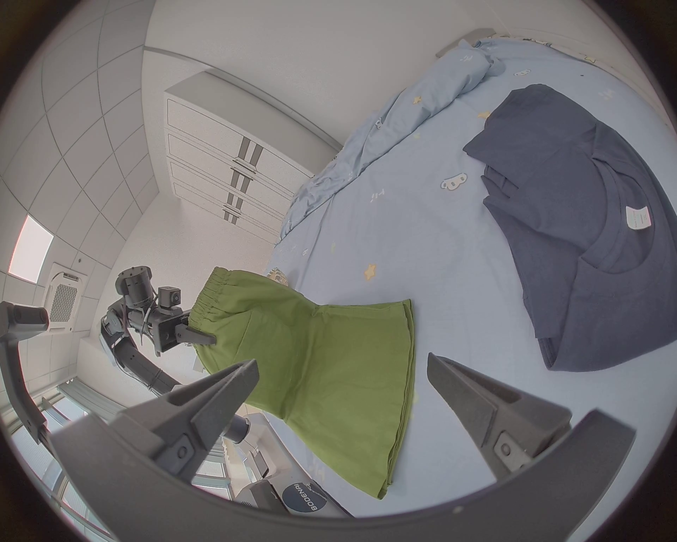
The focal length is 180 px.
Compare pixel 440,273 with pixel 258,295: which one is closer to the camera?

Pixel 440,273

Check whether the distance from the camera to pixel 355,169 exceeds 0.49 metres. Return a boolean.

True

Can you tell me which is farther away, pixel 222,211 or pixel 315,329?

Pixel 222,211

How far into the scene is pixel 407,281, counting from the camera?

Roughly 0.281 metres

